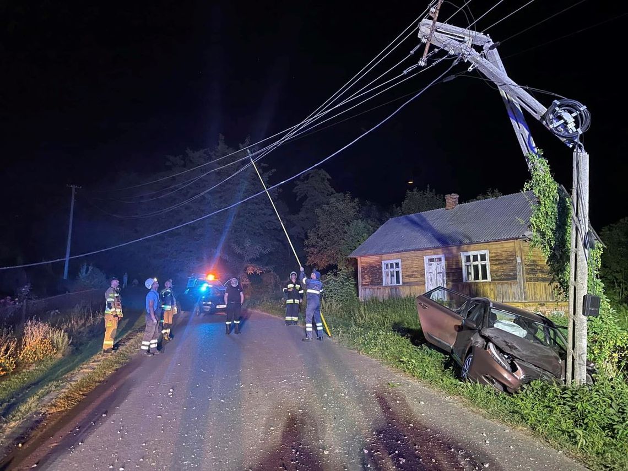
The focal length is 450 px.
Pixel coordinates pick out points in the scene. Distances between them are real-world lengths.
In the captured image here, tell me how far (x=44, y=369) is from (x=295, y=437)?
6.31m

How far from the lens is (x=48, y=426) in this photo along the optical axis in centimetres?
566

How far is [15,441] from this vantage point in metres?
5.16

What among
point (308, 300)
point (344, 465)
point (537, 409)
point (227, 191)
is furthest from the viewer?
point (227, 191)

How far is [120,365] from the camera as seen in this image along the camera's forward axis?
9.23m

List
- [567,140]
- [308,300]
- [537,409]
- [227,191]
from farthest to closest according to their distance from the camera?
[227,191] > [308,300] > [567,140] > [537,409]

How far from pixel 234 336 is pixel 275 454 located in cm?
846

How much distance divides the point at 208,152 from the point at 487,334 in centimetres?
2655

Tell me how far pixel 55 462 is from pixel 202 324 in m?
12.0

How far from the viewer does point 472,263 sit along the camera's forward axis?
20.3m

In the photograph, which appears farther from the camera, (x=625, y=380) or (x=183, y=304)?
(x=183, y=304)

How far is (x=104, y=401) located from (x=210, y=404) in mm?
1666

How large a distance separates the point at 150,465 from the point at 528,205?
19381 millimetres

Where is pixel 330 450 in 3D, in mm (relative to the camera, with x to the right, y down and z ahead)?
(167, 2209, 4586)

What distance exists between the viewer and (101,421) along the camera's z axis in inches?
222

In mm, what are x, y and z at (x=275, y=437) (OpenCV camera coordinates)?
(-423, 2236, 4945)

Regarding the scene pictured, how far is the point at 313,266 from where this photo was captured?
35.9 meters

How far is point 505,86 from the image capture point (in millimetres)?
7527

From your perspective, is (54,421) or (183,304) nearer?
(54,421)

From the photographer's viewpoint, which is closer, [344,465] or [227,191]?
[344,465]

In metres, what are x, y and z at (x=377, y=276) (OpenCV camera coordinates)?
(3.50, 2.29, 24.80)

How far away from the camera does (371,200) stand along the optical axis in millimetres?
44750

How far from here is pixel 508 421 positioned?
17.3 feet
